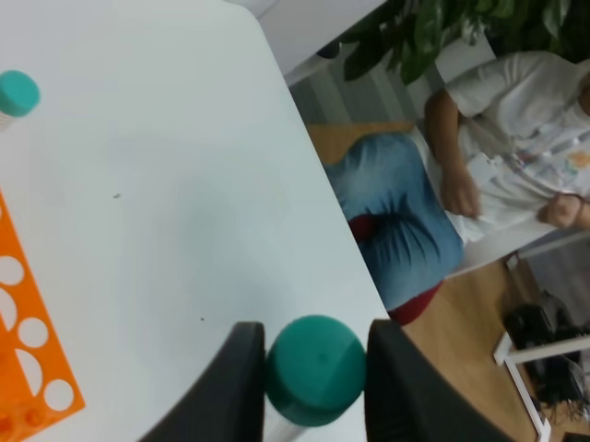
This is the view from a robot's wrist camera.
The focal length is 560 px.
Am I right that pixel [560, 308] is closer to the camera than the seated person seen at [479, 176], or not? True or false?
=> false
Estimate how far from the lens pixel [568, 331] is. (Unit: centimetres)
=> 285.2 centimetres
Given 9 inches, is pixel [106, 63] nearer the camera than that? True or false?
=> false
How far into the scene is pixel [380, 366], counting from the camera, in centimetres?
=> 10.0 centimetres
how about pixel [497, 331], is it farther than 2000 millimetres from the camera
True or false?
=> true
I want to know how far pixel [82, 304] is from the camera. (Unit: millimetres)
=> 356 millimetres
